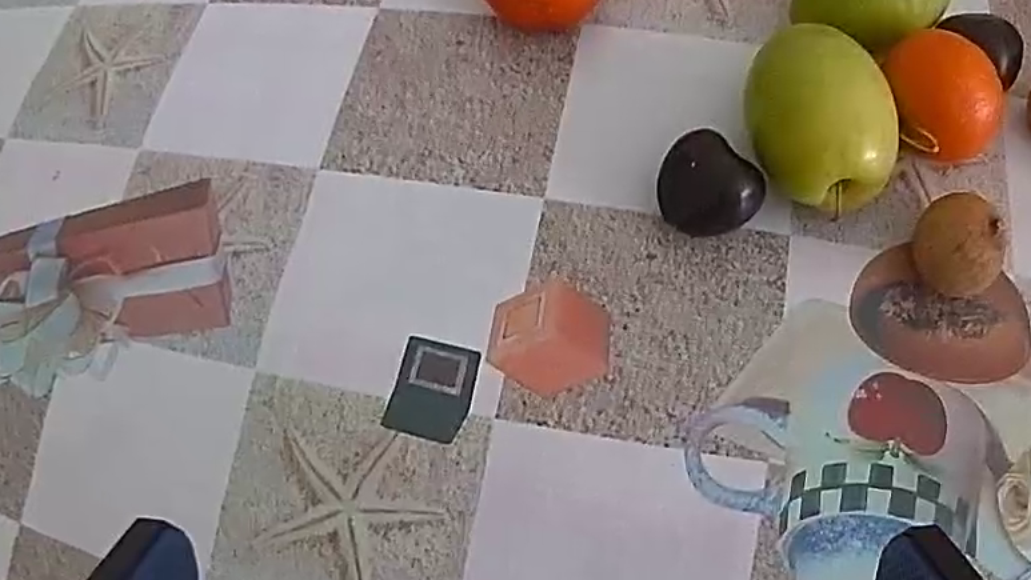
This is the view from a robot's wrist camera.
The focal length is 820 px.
How far back from the lens is the orange seen at 944,94 in m? Answer in JSON.
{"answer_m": 0.189}
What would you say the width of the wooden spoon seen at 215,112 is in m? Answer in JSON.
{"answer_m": null}
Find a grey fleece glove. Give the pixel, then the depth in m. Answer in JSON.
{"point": null, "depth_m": null}
